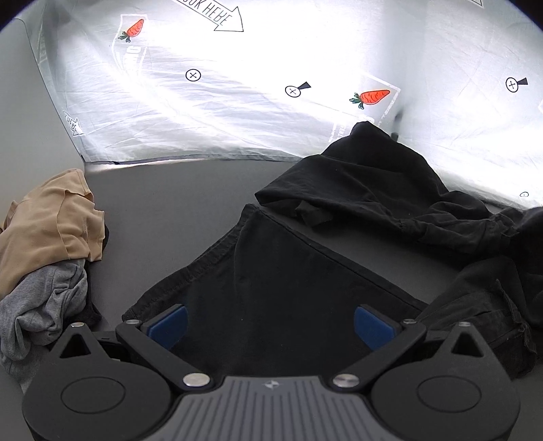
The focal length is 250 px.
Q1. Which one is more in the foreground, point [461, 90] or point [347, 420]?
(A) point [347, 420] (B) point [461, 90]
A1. A

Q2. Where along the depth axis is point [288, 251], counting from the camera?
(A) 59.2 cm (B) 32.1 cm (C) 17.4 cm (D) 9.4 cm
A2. B

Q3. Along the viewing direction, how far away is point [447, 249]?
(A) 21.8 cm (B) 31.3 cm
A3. B

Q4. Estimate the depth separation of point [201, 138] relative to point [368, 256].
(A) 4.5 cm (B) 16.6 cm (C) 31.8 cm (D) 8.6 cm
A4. B

